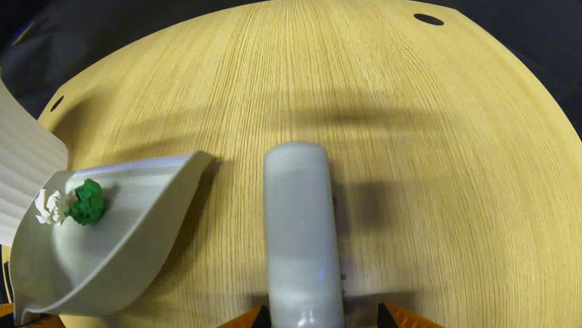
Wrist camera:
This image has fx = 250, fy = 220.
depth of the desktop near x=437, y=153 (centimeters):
17.9
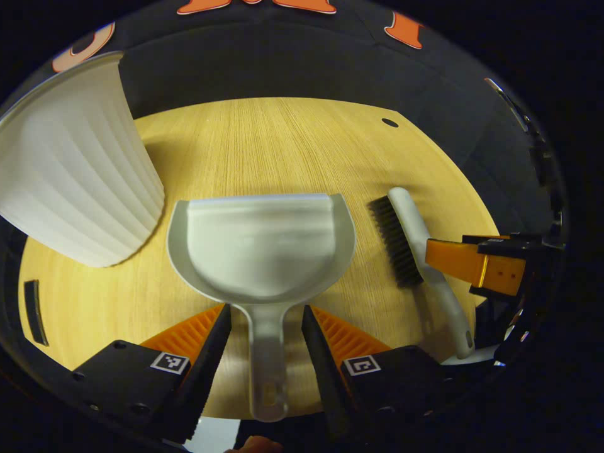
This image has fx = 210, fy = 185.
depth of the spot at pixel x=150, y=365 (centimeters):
4.7
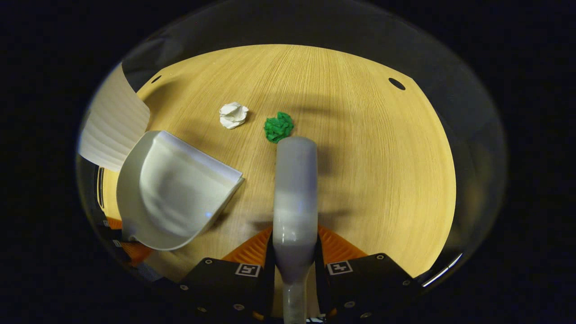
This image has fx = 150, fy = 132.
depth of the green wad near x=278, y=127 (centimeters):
16.6
